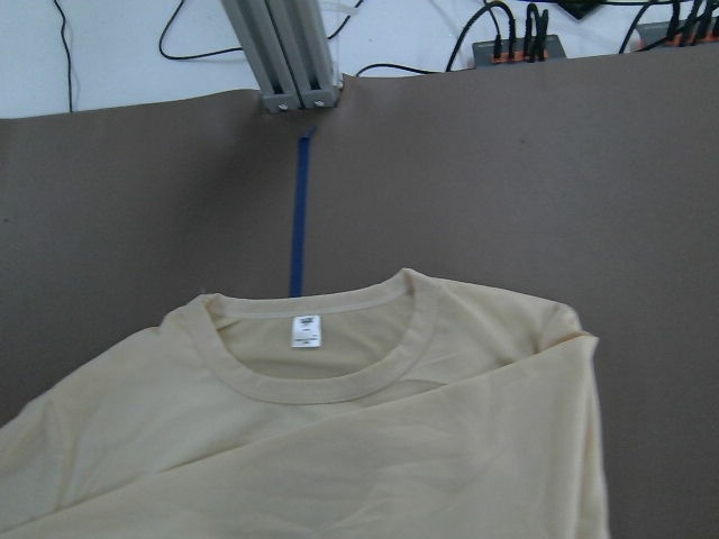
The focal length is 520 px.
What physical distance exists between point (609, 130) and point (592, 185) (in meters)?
0.053

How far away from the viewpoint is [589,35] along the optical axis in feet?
1.893

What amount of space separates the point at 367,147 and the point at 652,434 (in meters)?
0.301

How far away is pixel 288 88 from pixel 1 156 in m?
0.298

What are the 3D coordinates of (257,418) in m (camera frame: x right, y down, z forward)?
(-0.075, 0.110, 0.380)

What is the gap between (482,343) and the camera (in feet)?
1.232

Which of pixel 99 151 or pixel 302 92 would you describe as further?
pixel 99 151

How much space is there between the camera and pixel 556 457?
343mm

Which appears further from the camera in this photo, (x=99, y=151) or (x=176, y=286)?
(x=99, y=151)

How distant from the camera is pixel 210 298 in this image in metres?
0.416

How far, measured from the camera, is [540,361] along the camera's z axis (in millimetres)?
364

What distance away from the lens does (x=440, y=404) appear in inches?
14.36

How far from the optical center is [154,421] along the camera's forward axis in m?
0.389

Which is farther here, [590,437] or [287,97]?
[287,97]

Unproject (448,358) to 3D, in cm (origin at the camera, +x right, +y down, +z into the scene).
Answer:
(6.3, 6.6, 37.5)

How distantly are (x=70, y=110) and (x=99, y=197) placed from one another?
0.847ft

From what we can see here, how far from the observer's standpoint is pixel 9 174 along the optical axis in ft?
1.621

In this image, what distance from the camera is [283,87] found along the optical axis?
1.438 ft

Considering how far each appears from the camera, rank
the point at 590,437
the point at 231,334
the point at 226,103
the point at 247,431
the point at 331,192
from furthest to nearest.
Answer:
the point at 226,103
the point at 331,192
the point at 231,334
the point at 247,431
the point at 590,437

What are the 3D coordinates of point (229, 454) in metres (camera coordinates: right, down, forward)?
(-0.094, 0.133, 0.372)

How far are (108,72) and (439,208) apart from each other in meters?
0.502

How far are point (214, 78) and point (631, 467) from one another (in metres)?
0.591

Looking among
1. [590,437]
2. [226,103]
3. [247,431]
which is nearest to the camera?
[590,437]
